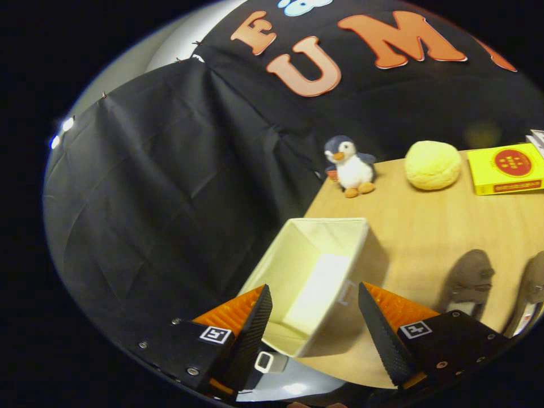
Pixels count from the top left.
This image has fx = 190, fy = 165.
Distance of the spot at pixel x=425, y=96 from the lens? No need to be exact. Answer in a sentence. The camera's distance to the spot at pixel x=425, y=96 comes out to 36 cm.
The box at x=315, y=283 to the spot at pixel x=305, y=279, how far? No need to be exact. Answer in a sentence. Measured in 3D, the distance from the box at x=315, y=283 to the spot at pixel x=305, y=279 is 3 cm.
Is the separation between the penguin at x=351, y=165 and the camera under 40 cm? No
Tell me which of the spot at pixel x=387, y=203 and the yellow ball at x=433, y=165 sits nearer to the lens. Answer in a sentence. Between the yellow ball at x=433, y=165 and the spot at pixel x=387, y=203, the nearer to the camera turns out to be the yellow ball at x=433, y=165.
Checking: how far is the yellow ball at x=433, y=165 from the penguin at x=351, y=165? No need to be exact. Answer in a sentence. As the crow flies, the yellow ball at x=433, y=165 to the penguin at x=351, y=165 is 27 cm.
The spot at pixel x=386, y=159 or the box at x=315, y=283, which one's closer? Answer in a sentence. Comparing how far the box at x=315, y=283 and the spot at pixel x=386, y=159 are from the camera, the nearer is the box at x=315, y=283.
